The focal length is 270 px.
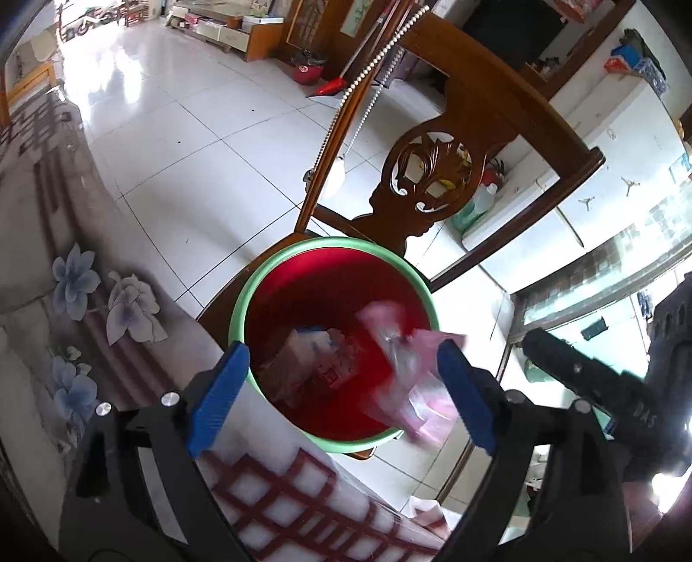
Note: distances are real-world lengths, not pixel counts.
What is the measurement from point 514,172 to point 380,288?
1.535 metres

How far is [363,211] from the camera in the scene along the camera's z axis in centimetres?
130.0

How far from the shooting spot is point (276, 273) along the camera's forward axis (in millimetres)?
300

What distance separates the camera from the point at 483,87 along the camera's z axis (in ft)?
0.925

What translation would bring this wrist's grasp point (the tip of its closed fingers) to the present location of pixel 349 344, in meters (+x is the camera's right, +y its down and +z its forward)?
(0.009, 0.087, 0.299)

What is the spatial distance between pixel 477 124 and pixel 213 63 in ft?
7.484

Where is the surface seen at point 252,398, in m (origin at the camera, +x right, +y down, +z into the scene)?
(-0.065, 0.090, 0.164)

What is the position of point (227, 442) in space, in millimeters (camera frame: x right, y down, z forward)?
(-74, 109, 132)

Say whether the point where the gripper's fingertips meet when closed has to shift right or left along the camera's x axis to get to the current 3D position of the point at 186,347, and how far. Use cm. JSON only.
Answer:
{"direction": "left", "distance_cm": 10.8}

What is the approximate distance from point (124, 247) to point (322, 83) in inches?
85.32

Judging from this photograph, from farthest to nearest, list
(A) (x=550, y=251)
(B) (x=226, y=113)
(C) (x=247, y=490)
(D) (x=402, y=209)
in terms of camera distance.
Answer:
(B) (x=226, y=113), (A) (x=550, y=251), (D) (x=402, y=209), (C) (x=247, y=490)

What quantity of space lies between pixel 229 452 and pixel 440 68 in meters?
0.492

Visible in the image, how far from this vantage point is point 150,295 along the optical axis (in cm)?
16.2

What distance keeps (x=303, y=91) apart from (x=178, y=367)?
6.664 ft

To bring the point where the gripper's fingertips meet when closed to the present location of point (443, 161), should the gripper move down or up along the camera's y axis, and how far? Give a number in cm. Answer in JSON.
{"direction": "up", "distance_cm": 21.8}

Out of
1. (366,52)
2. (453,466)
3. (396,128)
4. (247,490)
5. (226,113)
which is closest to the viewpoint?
(247,490)

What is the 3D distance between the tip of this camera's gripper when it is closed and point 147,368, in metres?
0.133

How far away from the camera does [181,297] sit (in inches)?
31.99

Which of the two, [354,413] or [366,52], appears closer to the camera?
[354,413]

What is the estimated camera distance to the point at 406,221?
510 millimetres

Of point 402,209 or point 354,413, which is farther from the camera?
point 402,209

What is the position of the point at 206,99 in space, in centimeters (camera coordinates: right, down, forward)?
(-88.3, -110.1, 127.8)

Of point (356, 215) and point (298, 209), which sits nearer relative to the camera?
point (298, 209)

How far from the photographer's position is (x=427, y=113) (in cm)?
216.2

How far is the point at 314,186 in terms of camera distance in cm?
51.5

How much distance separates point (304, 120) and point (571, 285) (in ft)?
6.151

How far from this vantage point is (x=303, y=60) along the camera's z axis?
1.504 m
